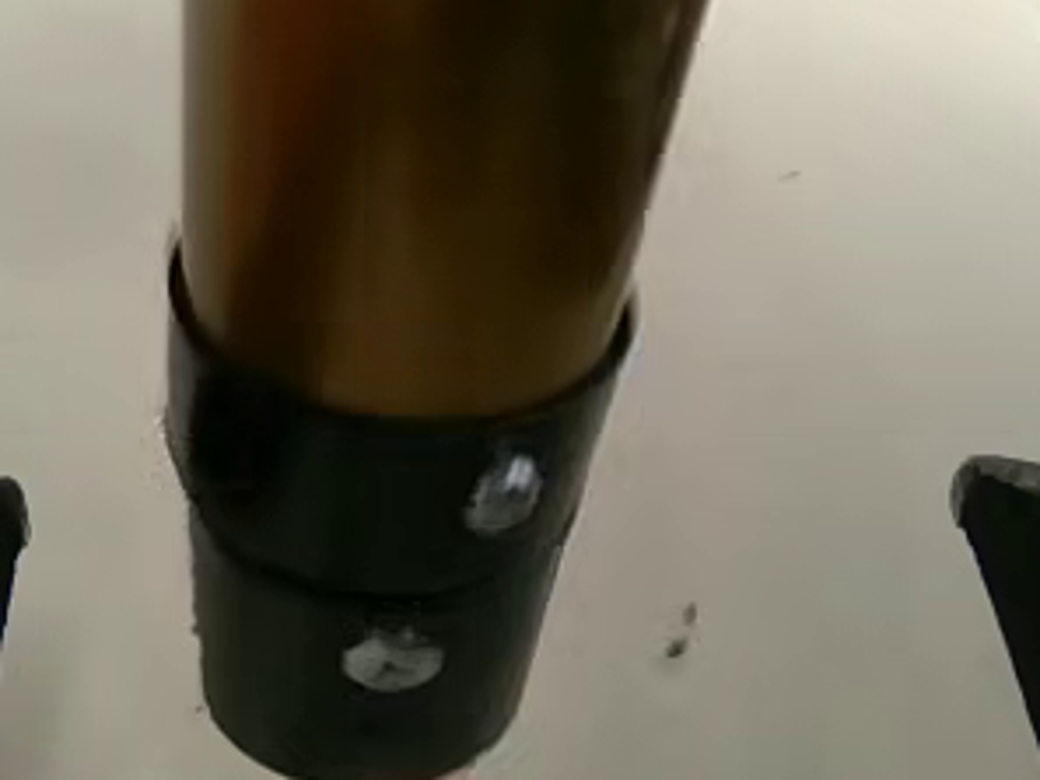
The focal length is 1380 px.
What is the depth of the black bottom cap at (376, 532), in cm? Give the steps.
Real size ≈ 2.6 cm
Edge pixels: (190, 509), (561, 556)
Size in the image = √((561 − 190)² + (556 − 509)²) = 374 px
Distance from the camera = focal length × real size / size in the image = 1380 × 2.6 / 374 = 9.6 cm
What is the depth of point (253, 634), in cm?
9.6
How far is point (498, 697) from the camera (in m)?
0.102
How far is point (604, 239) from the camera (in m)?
0.078
